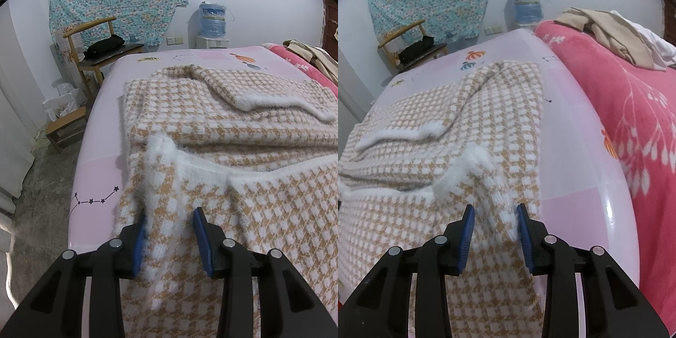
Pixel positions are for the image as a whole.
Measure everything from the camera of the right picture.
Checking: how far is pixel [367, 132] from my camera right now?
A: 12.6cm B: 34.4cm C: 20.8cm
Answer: C
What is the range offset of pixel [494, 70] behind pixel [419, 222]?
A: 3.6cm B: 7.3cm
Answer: B
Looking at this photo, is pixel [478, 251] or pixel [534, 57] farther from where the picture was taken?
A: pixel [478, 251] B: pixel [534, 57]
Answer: B
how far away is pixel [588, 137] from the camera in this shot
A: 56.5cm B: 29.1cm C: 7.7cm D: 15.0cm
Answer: D
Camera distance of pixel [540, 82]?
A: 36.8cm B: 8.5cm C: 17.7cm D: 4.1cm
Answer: C
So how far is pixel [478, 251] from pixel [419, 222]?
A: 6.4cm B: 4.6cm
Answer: A
